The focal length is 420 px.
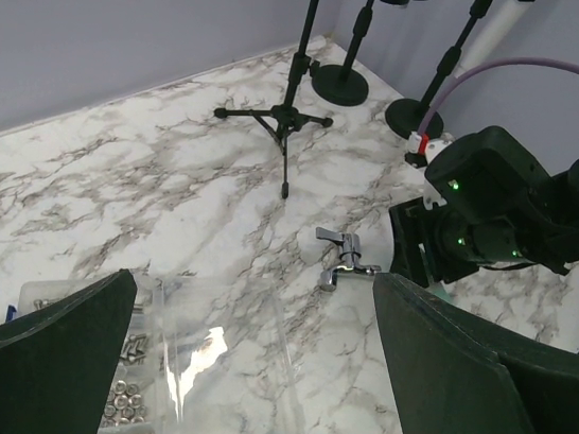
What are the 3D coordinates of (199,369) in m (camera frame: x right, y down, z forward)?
(-0.096, 0.162, 0.432)

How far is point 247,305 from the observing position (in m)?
0.490

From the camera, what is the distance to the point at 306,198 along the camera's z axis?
2.009ft

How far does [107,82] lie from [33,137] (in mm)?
140

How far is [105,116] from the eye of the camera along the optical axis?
0.627m

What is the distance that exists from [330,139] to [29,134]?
0.456m

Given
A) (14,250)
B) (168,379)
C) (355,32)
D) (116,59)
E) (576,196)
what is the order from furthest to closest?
(355,32) > (116,59) > (14,250) > (168,379) > (576,196)

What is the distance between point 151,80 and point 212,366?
485 millimetres

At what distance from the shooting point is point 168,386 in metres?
0.414

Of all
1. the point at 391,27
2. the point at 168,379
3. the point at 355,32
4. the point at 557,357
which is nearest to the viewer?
the point at 557,357

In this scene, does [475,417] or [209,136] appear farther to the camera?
[209,136]

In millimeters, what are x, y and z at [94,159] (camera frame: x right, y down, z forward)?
(-272, -80, 571)

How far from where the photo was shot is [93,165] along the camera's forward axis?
22.27 inches

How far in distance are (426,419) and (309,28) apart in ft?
1.644

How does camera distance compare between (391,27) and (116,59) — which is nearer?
(116,59)

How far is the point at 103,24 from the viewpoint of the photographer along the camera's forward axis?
22.47 inches

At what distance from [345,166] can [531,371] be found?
24.56 inches

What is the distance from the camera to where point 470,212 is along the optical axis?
364 millimetres

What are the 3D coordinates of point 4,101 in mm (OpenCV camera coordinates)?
(-385, -156, 547)

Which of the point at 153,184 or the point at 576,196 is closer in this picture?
the point at 576,196

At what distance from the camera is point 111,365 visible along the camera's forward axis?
12.5cm

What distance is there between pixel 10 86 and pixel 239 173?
32.5 cm

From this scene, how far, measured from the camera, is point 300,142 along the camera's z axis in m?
0.685
